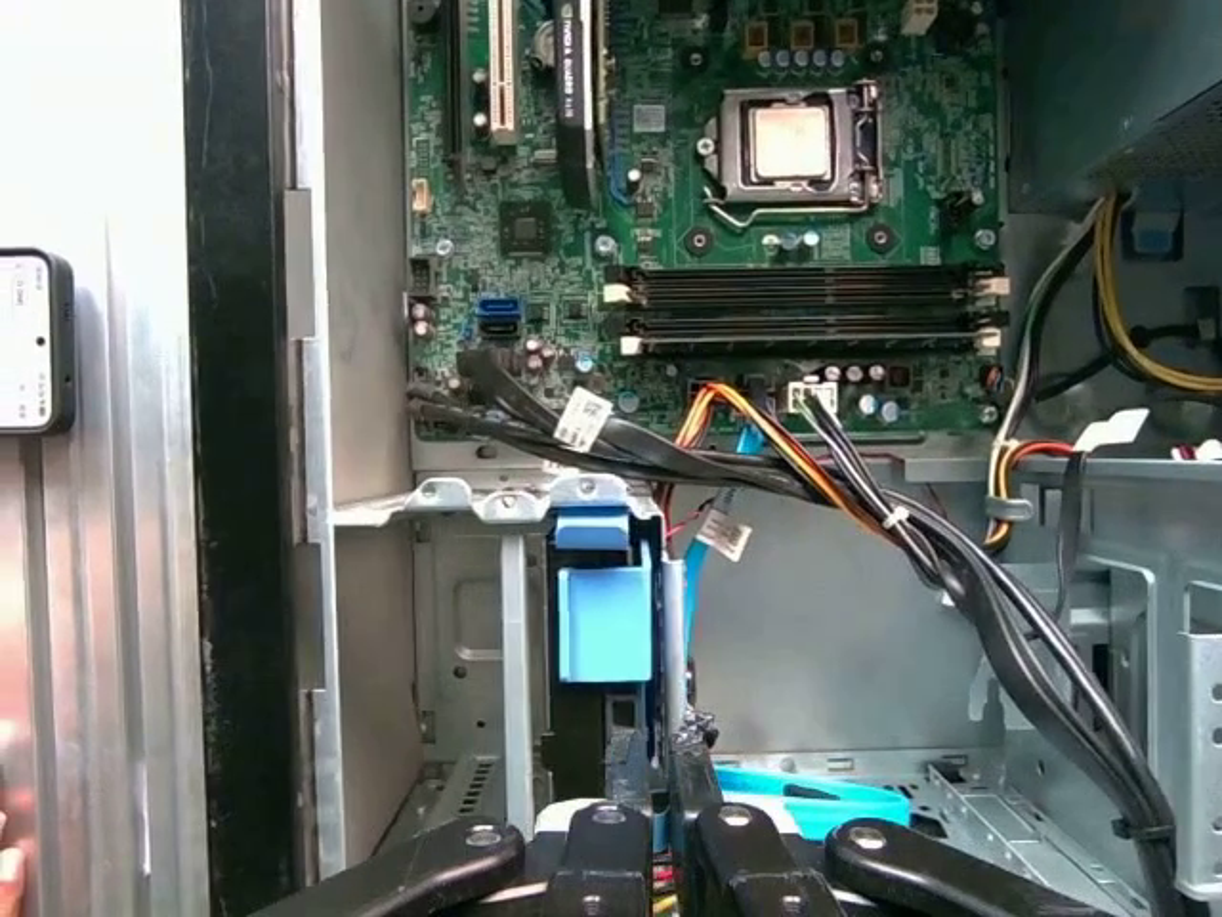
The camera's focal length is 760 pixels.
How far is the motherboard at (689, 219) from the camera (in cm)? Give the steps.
Actual span ≈ 24.4 cm
Opposite edges: (409, 219), (999, 219)
Span in pixels = 999 - 409 = 590 px
Distance = focal length × actual span / span in pixels = 760 × 24.4 / 590 = 31.4 cm
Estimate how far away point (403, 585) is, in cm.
31.0
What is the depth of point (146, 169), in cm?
32.6
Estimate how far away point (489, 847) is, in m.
0.10
